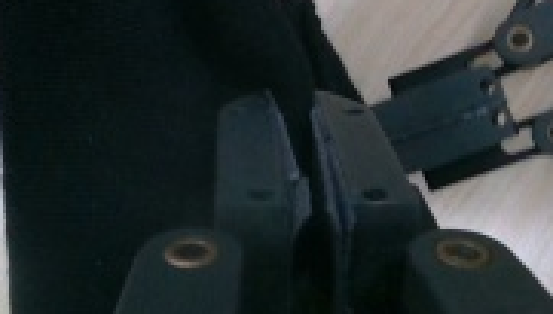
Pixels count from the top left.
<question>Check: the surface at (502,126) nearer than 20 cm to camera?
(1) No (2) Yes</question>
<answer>(2) Yes</answer>
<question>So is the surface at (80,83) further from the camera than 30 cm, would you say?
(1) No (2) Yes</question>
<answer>(1) No</answer>
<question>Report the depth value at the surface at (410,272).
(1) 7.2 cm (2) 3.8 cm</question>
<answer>(1) 7.2 cm</answer>
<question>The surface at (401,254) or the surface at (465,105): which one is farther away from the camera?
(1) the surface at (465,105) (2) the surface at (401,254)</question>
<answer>(1) the surface at (465,105)</answer>
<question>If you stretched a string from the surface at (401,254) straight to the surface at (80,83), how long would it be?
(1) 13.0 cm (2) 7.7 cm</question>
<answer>(2) 7.7 cm</answer>
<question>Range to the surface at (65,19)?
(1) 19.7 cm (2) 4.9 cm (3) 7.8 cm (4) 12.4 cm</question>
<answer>(4) 12.4 cm</answer>
